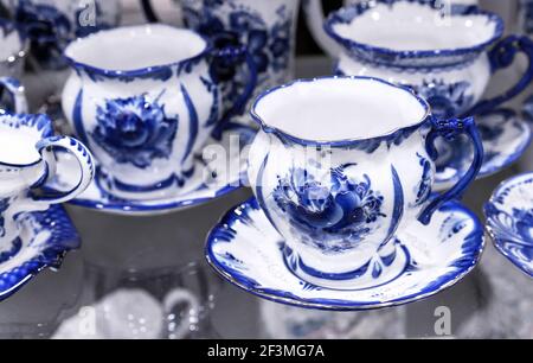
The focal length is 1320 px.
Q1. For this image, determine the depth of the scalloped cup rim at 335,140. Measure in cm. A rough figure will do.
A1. 65 cm

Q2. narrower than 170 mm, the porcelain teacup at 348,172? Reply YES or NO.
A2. YES

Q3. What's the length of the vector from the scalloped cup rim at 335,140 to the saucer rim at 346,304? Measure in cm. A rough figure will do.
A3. 8 cm

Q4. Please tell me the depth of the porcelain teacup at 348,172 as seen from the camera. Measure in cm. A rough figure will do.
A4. 66 cm

